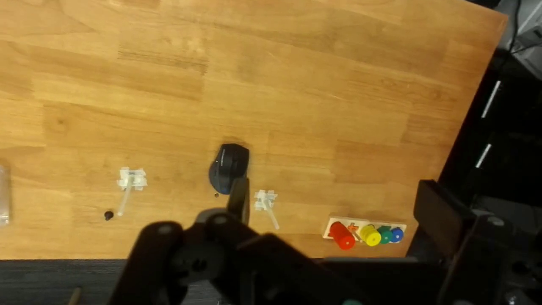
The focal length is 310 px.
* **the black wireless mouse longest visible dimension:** 98 mm
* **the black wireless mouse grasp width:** 63 mm
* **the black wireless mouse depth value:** 564 mm
